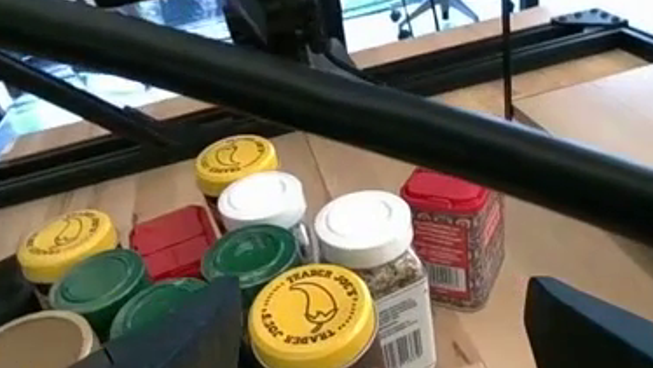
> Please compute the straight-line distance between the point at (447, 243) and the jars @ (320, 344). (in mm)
136 millimetres
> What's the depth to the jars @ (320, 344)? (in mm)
200 millimetres
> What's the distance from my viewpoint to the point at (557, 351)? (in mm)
92 millimetres
